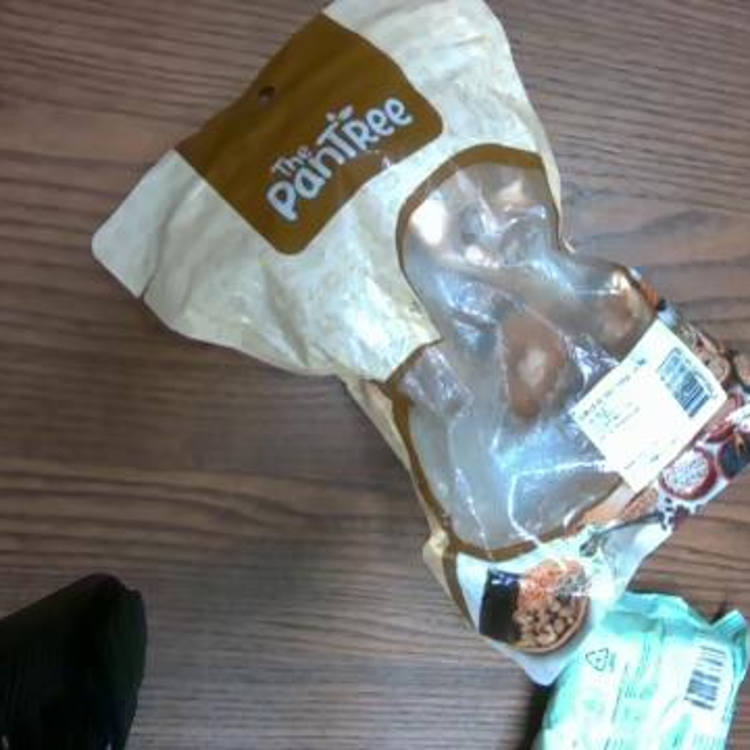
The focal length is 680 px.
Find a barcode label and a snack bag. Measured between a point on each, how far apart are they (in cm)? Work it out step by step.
Barcode label: at (711, 665), depth: about 26.4 cm
Snack bag: at (336, 240), depth: about 20.0 cm
Gap across the image: about 20.5 cm
Depth gap = 26.4 - 20.0 = 6.4 cm
Total distance = sqrt(gap across the image^2 + depth gap^2) = sqrt(20.5^2 + 6.4^2) = 21.5 cm
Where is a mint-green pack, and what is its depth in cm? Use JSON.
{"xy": [655, 673], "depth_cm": 25.9}
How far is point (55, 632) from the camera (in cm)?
7.9
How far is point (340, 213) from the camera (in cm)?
20.1
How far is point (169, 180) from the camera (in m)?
0.219
